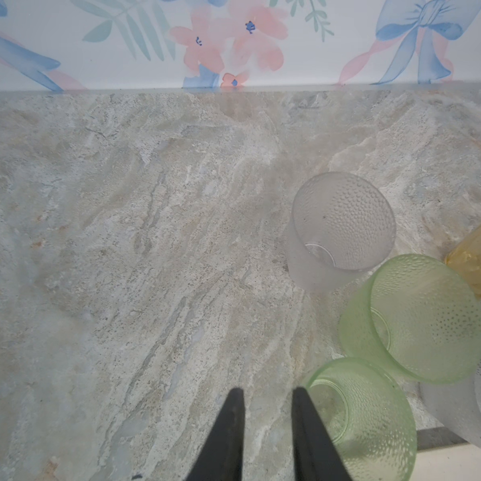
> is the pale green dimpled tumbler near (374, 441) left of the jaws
no
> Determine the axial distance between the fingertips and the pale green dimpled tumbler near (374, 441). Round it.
5 cm
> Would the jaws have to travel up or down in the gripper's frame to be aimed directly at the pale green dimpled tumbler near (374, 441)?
down
